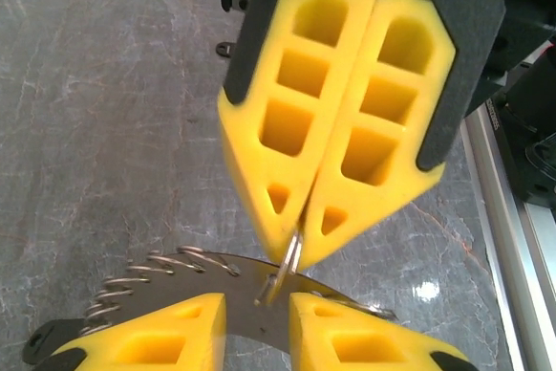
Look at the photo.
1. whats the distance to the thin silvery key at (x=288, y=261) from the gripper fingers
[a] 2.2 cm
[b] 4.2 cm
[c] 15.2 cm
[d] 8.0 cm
a
